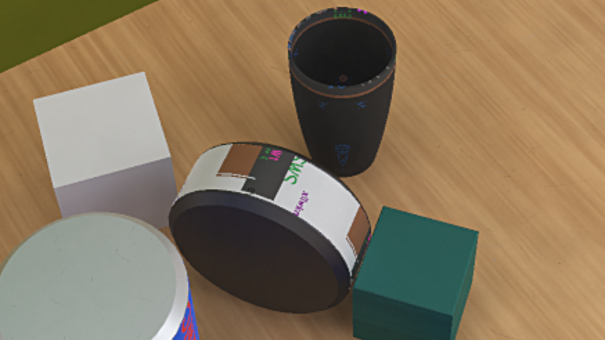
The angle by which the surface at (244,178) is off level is 10 deg.
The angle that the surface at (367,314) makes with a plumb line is 0 deg.
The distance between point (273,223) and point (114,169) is 9 cm.
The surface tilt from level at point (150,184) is 90 deg.
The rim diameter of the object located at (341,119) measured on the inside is 5 cm.
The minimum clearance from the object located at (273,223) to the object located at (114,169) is 1 cm.
